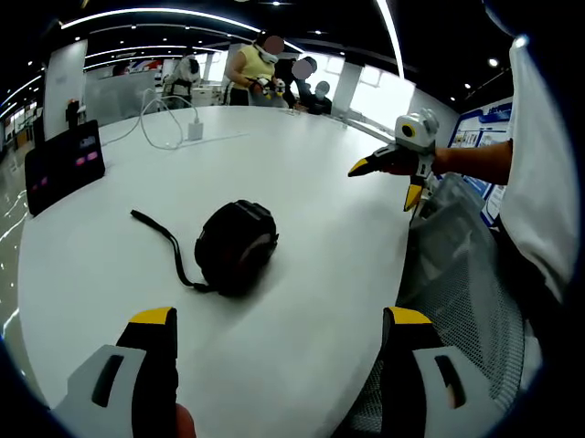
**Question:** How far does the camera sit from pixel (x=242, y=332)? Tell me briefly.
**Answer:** Pixel (x=242, y=332) sits about 16.7 cm away.

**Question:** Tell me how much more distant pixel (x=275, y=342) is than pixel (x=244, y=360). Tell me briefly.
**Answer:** It's 2.2 cm farther away.

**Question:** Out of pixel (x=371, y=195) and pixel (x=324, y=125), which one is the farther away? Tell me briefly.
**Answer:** Looks like pixel (x=324, y=125).

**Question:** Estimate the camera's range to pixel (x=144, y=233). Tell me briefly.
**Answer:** It's 21.9 cm away.

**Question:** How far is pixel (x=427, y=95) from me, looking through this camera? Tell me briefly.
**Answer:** Depth: 306.2 cm.

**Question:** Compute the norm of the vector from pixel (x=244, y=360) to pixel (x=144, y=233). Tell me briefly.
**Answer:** Looks like 21.1 cm.

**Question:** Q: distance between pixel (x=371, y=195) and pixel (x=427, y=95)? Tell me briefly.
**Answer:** I'd say 521.2 cm.

